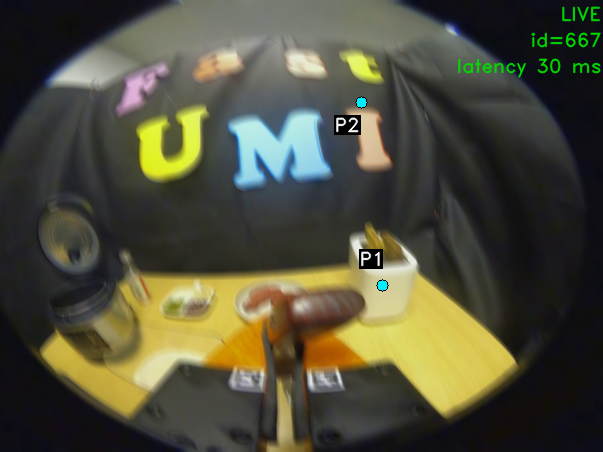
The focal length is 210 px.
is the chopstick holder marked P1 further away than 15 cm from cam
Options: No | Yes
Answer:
Yes
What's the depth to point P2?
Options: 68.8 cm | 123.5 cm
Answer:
68.8 cm
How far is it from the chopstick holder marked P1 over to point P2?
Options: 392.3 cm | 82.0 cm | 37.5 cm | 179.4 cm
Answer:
82.0 cm
